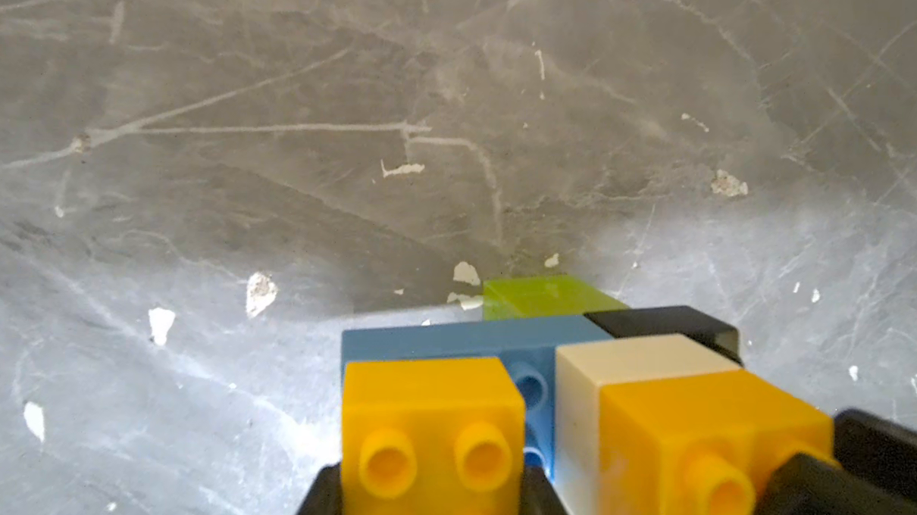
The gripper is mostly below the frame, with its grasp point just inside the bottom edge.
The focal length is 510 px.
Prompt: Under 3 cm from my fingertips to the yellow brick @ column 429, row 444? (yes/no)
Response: yes

